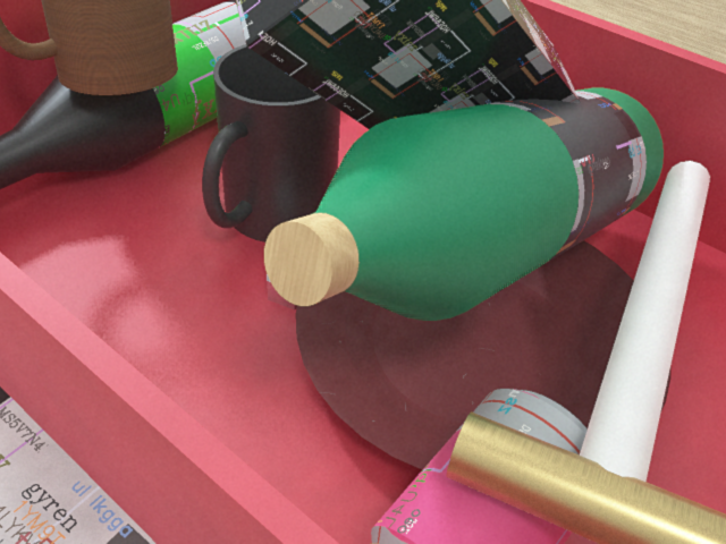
Q: In this image, which is closer: the bottle seen at (x=467, y=202) or the mug seen at (x=267, y=146)? Answer in a sentence.
A: The bottle is the nearer one.
Q: How far from the mug seen at (x=267, y=146) is the bottle seen at (x=467, y=202) (cm)? Tell me briefly.
A: Just about 19.3 cm.
Q: Report the depth value at the hammer seen at (x=622, y=415). (in cm) Tell me briefly.
A: 29.6 cm or so.
Q: Roughly how far is the spot at pixel (x=672, y=264) from the hammer seen at (x=622, y=415) in the actual scene (cm)? Tell me briefly.
A: 11.9 cm
